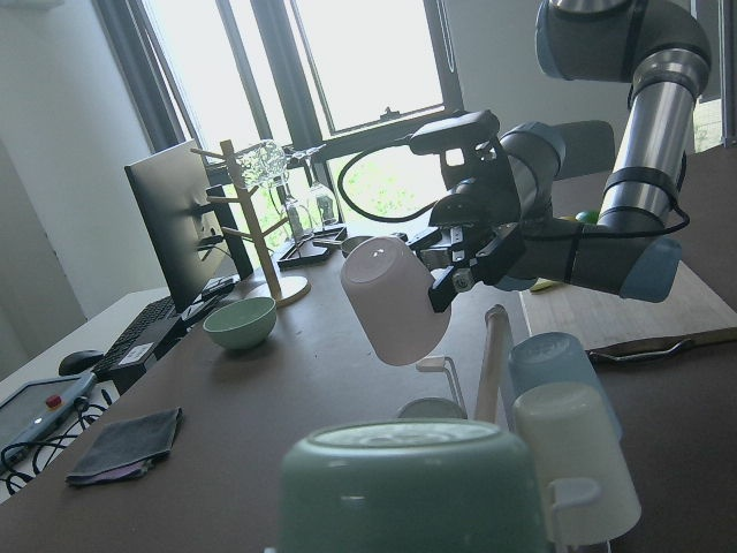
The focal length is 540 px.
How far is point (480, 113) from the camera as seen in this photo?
1.694ft

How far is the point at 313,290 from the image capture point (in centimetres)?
114.0

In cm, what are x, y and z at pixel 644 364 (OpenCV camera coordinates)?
(31.8, 9.8, 61.9)

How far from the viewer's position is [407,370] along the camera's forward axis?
75.0cm

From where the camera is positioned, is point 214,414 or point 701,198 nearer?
point 214,414

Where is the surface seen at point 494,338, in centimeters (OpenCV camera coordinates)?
(9.8, 4.6, 41.9)

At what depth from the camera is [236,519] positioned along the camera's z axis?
1.846ft

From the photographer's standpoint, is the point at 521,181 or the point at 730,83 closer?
the point at 521,181

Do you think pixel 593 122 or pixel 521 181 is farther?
pixel 593 122

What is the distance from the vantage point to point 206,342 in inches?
40.59

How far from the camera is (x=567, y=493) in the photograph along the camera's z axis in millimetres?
335

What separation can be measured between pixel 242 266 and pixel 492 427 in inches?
52.42

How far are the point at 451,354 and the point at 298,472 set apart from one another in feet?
2.226

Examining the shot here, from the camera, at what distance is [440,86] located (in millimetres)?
2640

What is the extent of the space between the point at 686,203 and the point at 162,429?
3.325 ft

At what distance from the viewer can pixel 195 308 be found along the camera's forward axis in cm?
144.6

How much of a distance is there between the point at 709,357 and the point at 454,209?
1.146 ft

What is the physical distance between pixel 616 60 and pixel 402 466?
875mm

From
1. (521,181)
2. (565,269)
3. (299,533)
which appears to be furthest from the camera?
(565,269)

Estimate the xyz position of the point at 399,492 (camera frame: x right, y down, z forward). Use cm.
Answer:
(0.5, 3.3, 8.4)

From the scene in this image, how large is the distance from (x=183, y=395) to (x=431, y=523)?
2.771 feet

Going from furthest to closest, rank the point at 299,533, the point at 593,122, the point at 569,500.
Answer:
the point at 593,122 → the point at 569,500 → the point at 299,533

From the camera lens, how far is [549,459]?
1.158 feet
